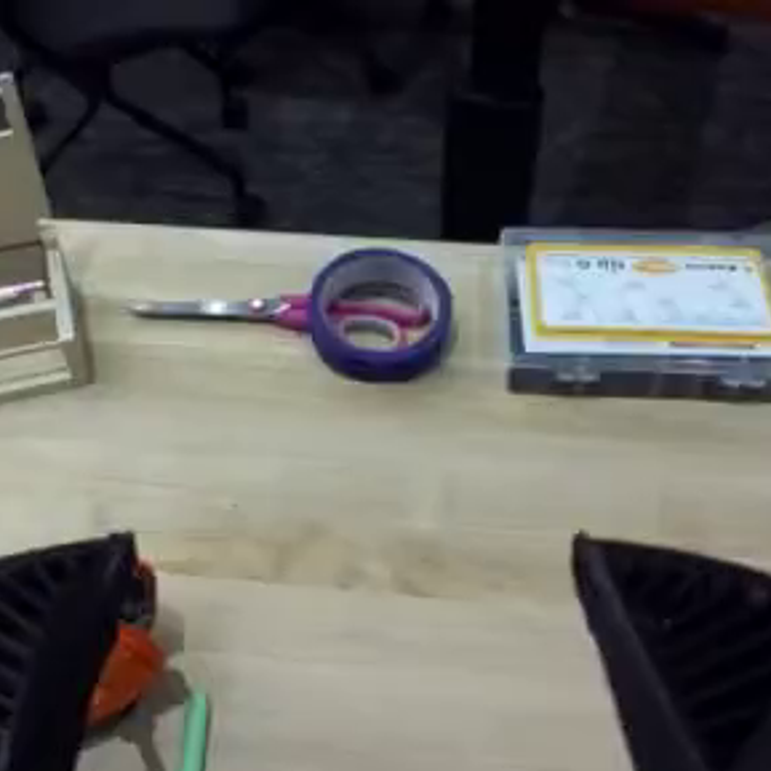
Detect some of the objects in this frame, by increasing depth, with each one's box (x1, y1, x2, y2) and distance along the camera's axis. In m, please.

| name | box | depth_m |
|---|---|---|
| purple tape roll | [307, 248, 454, 381] | 0.675 |
| pink scissors | [128, 293, 430, 341] | 0.679 |

